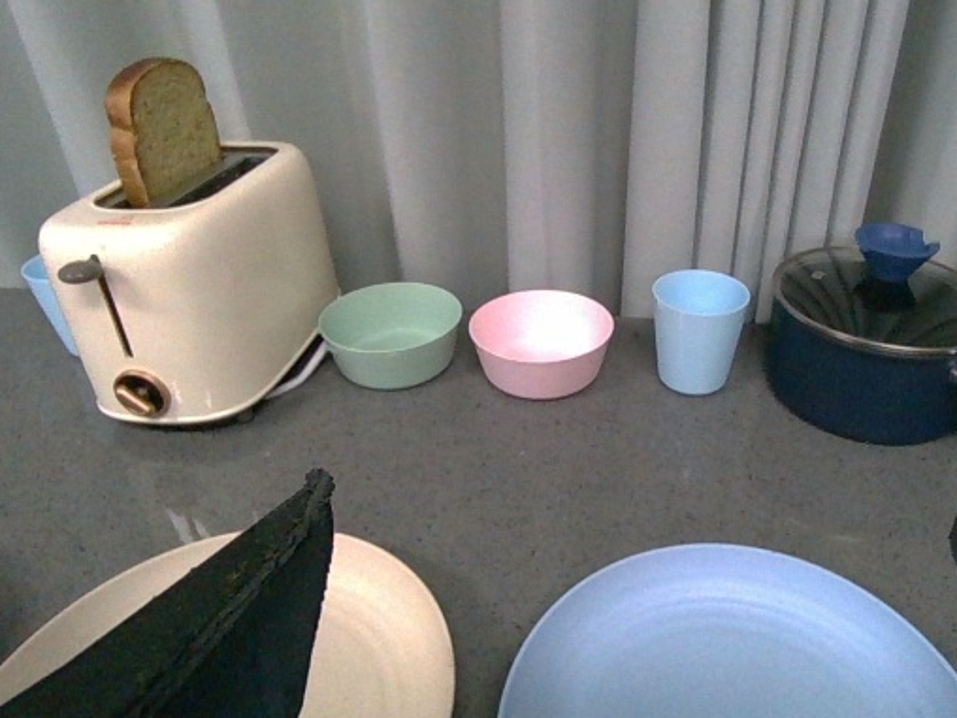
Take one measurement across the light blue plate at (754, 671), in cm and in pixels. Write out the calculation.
Actual size: about 21.1 cm
Opposite edges: (513, 663), (948, 663)
Size in pixels = 948 - 513 = 435 px
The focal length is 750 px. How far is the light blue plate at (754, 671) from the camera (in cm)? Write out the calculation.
Distance = focal length * actual size / size in pixels = 750 * 21.1 / 435 = 36.4 cm
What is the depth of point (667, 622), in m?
0.40
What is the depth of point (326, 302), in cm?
66.3
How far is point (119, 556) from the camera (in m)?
0.45
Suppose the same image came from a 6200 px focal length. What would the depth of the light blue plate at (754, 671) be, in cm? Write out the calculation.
Distance = focal length * actual size / size in pixels = 6200 * 21.1 / 435 = 300.7 cm
